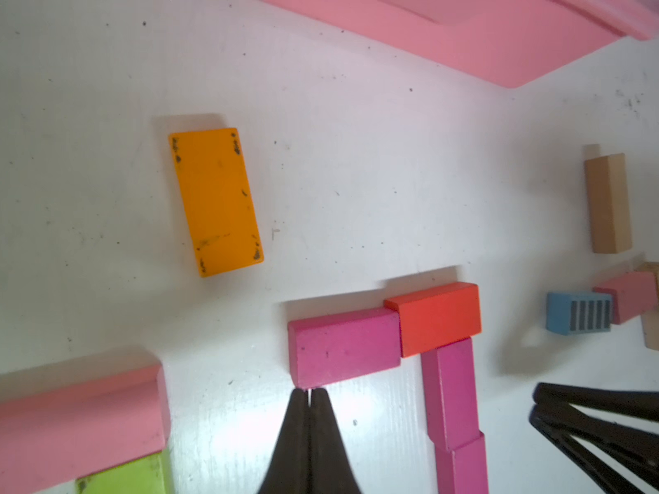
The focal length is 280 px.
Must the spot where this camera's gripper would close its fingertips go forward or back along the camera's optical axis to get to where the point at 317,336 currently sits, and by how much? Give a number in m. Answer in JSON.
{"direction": "forward", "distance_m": 0.038}

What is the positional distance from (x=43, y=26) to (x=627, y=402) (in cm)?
33.6

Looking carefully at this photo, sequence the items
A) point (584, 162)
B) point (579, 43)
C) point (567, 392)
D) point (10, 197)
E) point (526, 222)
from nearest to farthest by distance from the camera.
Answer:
point (10, 197)
point (579, 43)
point (567, 392)
point (526, 222)
point (584, 162)

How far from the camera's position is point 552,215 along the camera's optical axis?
226 millimetres

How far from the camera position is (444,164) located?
0.594 ft

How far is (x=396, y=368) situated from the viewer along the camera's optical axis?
0.556 feet

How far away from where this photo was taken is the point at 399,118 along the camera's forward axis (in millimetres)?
167

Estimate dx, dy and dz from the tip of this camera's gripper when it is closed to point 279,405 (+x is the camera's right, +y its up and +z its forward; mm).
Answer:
(-19, -26, 45)

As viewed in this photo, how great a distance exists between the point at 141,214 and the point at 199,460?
109 mm

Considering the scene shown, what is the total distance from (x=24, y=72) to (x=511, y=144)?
10.61 inches

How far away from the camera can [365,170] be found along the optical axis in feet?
0.517

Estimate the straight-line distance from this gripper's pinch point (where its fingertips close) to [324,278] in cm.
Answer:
6.4

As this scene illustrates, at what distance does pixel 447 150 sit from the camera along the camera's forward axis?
18.2 centimetres

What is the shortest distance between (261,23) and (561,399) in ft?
0.882

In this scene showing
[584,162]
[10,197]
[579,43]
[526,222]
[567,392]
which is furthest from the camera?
[584,162]

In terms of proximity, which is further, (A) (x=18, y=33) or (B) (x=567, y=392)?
(B) (x=567, y=392)

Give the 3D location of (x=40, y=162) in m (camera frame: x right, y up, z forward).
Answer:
(-0.113, 0.031, 0.100)

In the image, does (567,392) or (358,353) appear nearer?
(358,353)

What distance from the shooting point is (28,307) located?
0.099 meters

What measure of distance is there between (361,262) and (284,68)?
0.103m

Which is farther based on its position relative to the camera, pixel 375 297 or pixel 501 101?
pixel 501 101

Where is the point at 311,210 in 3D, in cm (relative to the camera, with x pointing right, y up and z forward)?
(-1.0, 1.8, 14.5)

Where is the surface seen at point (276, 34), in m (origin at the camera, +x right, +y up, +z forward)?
(-0.027, 0.100, 0.136)

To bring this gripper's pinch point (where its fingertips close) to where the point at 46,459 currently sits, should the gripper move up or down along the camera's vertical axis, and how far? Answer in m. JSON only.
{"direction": "down", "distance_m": 0.022}

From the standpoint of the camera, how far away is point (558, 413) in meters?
0.178

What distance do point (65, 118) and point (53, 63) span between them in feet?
0.067

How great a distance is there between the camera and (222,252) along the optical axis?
11.5cm
